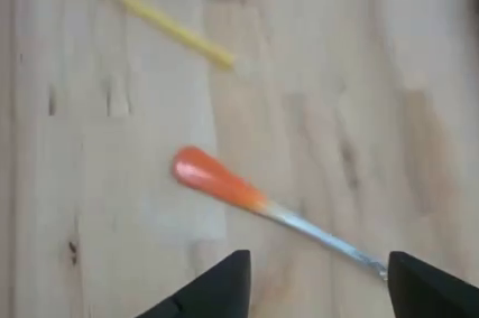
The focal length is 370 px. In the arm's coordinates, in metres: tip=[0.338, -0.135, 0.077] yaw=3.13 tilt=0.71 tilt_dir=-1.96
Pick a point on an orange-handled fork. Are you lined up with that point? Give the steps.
Orange-handled fork: pixel (269, 209)
Going straight down, the gripper lands at: (254, 284)
Offset right in the picture ≈ 0.007 m
Offset up in the picture ≈ 0.040 m
Picture right, in the arm's axes = (cos(yaw), sin(yaw)) = (cos(3.13), sin(3.13)) = (-1.000, 0.012)
Picture up, in the arm's axes = (-sin(yaw), cos(yaw)) = (-0.012, -1.000)
Move = offset right × picture right + offset up × picture up = 0.007 × (-1.000, 0.012) + 0.040 × (-0.012, -1.000) = (-0.007, -0.040) m
Goal = tip + move = (0.338, -0.135) + (-0.007, -0.040) = (0.331, -0.175) m
Distance to move = √((-0.007)² + (-0.040)²) = 0.041 m
Lined up (within 0.02 m)? 0.041 ≥ 0.02, so no
